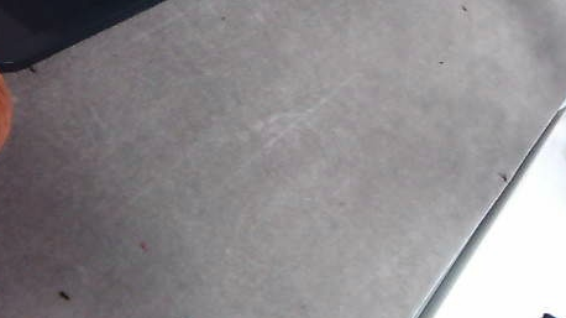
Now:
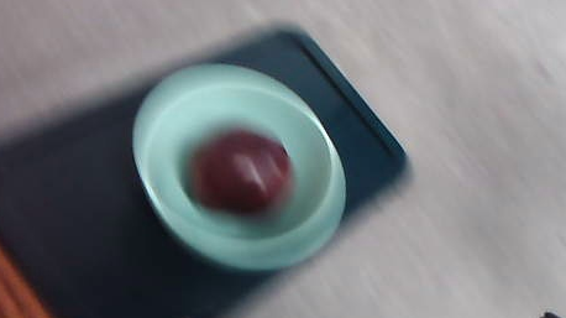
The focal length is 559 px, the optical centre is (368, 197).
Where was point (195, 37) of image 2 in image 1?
out of view
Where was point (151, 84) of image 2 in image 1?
out of view
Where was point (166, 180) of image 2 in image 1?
out of view
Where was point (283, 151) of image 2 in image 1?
out of view
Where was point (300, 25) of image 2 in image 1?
out of view
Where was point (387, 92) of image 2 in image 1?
out of view
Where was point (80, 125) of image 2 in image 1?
out of view
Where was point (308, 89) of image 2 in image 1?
out of view
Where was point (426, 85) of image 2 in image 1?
out of view
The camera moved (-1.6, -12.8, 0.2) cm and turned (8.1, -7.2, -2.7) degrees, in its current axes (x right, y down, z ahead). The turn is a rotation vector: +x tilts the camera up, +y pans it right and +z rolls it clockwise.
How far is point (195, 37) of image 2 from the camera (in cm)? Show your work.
Same point in image 1: out of view, so can't triangulate
Depth by eye ~ 43.0 cm
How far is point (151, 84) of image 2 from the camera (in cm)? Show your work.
Same point in image 1: out of view, so can't triangulate
Depth by eye ~ 39.6 cm
